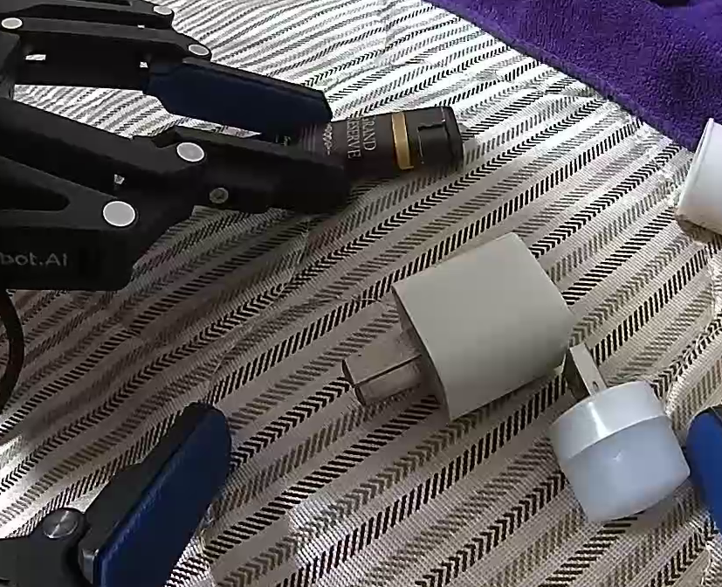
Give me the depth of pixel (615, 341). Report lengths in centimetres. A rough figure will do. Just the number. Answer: 12
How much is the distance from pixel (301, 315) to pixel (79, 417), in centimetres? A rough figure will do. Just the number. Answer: 7
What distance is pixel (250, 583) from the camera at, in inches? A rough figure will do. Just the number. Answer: 4
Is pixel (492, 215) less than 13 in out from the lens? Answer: Yes
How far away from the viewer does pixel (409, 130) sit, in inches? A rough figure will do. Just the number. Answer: 6
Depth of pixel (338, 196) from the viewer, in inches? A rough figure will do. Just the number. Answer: 6
